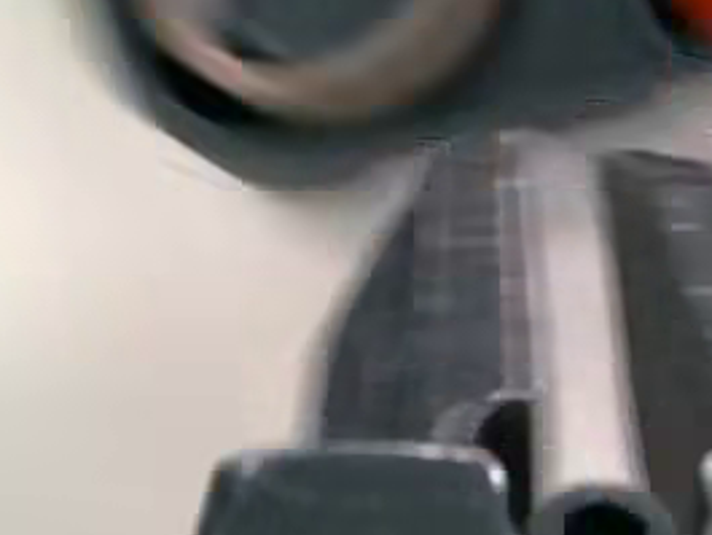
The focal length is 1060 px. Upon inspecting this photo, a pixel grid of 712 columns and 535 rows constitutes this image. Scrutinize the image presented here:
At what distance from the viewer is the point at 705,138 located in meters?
0.15

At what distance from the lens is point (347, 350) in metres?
0.08

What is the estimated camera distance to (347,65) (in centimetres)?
14.9

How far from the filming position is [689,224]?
0.08 m

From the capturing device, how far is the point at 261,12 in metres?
0.15

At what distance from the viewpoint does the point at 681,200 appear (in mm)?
84

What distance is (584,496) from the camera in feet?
0.20

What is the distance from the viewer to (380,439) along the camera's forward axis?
6.9 centimetres

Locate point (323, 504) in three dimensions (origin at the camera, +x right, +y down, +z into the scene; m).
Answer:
(-0.002, 0.012, 0.059)

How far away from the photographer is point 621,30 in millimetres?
149

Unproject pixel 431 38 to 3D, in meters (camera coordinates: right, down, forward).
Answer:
(0.011, -0.033, 0.148)
